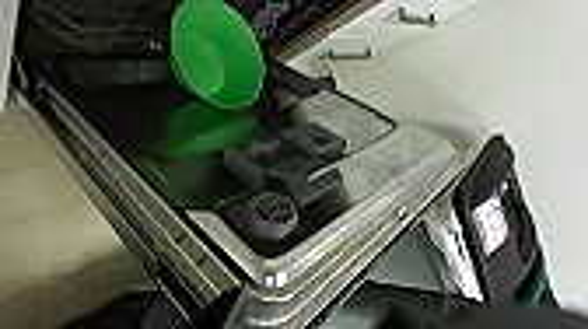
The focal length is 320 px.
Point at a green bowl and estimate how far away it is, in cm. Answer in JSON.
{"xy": [218, 57], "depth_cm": 71.1}
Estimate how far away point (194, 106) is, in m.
0.592
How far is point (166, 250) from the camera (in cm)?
34.7
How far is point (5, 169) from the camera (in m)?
0.681
